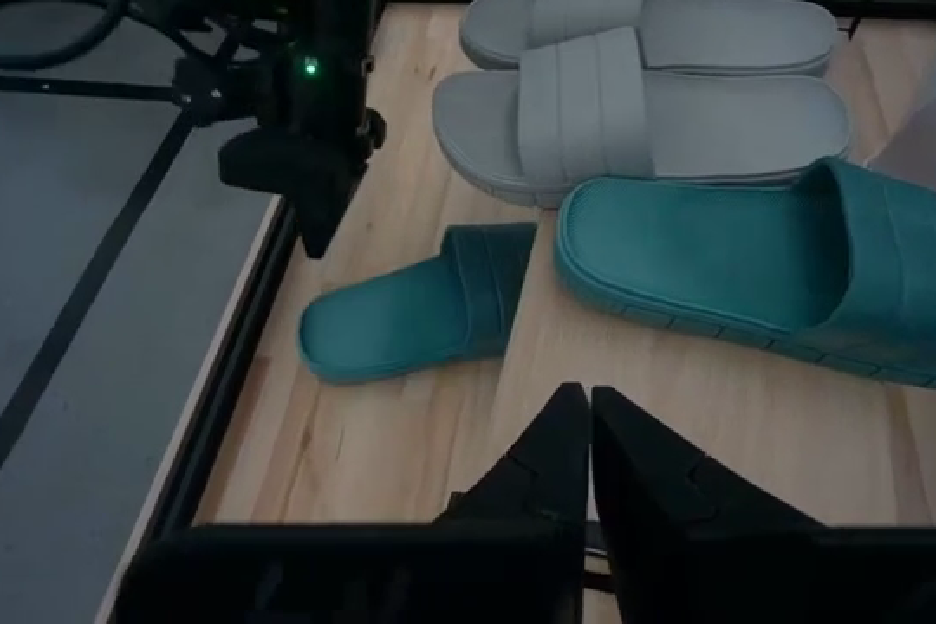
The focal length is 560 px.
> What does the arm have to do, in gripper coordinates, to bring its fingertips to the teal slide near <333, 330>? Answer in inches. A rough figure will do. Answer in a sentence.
Using the gripper's own axes, the move from the fingertips to the teal slide near <333, 330> is 7 in to the left, 4 in down and 13 in forward.
